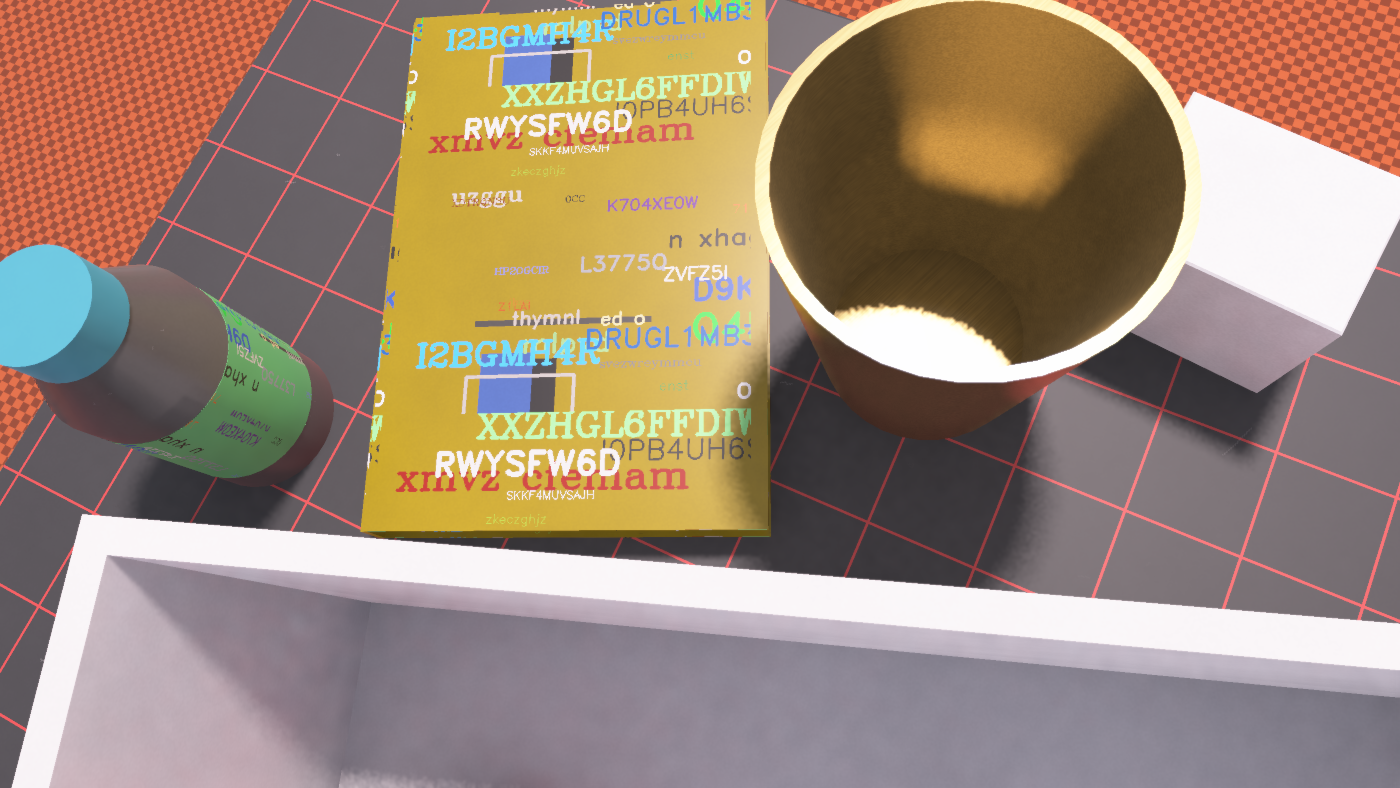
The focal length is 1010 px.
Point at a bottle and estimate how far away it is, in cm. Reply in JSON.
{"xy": [161, 367], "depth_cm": 25.0}
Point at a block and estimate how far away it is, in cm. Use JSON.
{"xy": [1271, 248], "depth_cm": 25.1}
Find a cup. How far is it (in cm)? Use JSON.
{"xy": [972, 204], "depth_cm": 28.6}
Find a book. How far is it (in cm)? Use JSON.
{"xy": [578, 279], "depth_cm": 31.2}
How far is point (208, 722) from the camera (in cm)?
22.7
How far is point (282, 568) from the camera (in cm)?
18.8
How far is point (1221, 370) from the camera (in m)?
0.291
